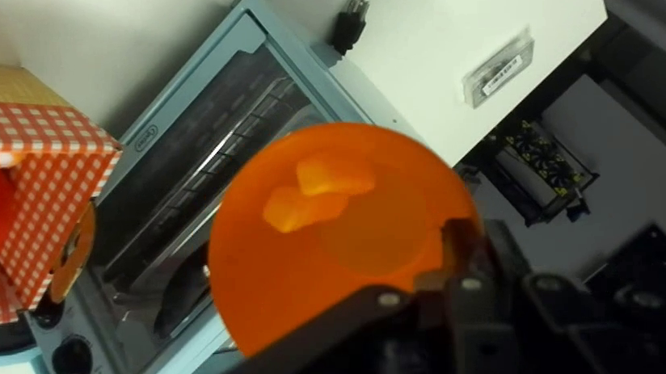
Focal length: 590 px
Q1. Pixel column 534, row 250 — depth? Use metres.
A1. 2.95

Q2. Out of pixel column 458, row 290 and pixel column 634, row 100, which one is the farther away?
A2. pixel column 634, row 100

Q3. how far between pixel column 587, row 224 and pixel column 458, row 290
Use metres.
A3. 2.97

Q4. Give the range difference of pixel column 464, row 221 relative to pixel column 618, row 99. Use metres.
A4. -2.54

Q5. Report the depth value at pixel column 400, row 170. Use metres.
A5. 0.18

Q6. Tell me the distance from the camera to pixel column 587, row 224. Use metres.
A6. 2.83

